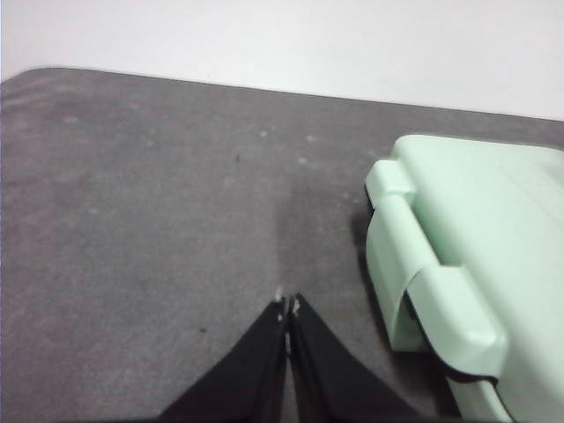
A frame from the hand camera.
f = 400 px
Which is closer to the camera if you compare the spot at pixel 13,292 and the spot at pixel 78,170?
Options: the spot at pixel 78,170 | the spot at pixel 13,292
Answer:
the spot at pixel 13,292
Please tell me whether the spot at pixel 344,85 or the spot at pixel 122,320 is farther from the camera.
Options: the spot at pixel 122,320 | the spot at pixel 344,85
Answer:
the spot at pixel 344,85
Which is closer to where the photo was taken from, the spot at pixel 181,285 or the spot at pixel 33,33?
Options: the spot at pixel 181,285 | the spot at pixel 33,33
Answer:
the spot at pixel 181,285
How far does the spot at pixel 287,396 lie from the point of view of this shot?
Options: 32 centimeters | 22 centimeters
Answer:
22 centimeters
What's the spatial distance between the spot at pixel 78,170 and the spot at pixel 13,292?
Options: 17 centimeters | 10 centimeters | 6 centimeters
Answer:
17 centimeters
